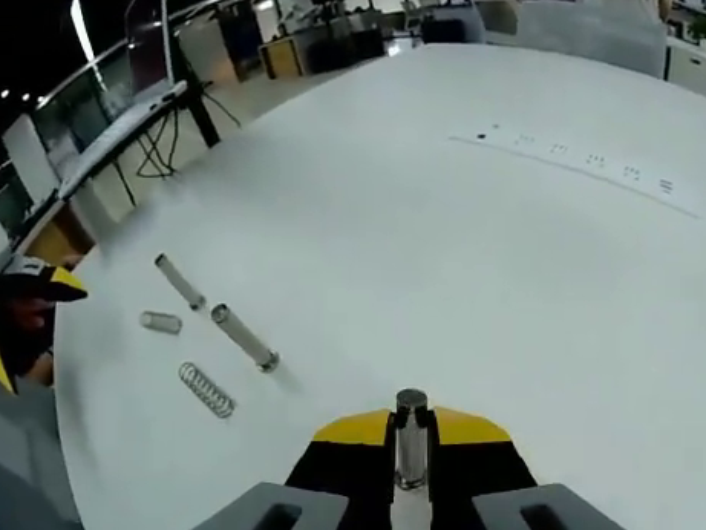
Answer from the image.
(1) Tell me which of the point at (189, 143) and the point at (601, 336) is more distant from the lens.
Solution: The point at (189, 143)
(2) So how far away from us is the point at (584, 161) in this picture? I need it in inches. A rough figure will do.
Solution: 10 in
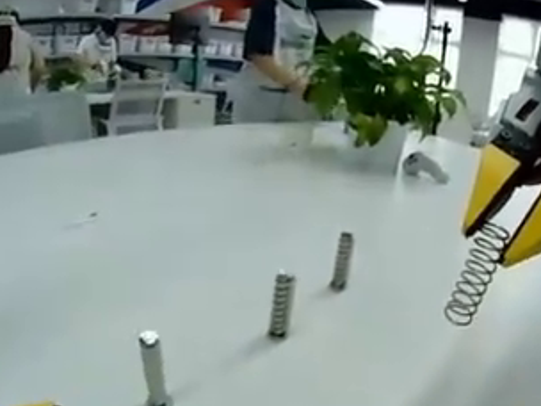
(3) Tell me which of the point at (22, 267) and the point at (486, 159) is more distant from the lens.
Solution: The point at (22, 267)
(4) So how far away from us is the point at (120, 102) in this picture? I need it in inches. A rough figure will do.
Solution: 110 in
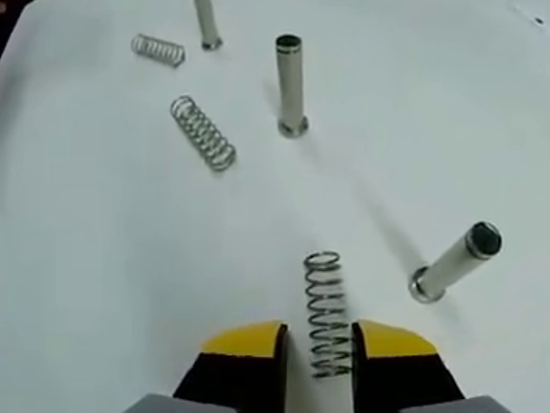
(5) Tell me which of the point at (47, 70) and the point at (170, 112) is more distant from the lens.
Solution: The point at (47, 70)
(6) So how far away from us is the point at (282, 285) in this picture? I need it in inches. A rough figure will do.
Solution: 5 in
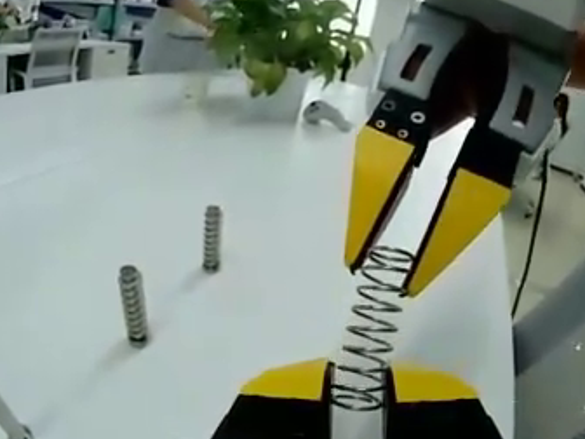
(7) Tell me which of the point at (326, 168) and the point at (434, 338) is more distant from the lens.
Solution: The point at (326, 168)
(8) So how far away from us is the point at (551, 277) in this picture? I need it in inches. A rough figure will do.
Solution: 78 in
